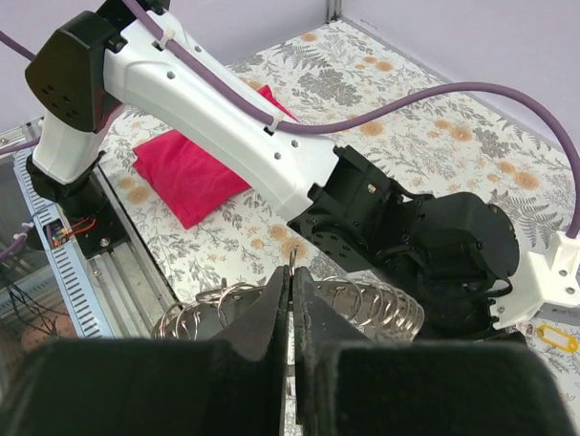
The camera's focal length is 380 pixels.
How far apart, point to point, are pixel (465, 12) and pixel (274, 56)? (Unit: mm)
417 millimetres
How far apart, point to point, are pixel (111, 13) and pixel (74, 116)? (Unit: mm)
89 millimetres
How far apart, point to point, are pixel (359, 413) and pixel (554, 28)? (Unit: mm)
817 millimetres
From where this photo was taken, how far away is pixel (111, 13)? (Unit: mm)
279 millimetres
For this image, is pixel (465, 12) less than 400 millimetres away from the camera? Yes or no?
no
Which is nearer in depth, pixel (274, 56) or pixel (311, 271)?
pixel (311, 271)
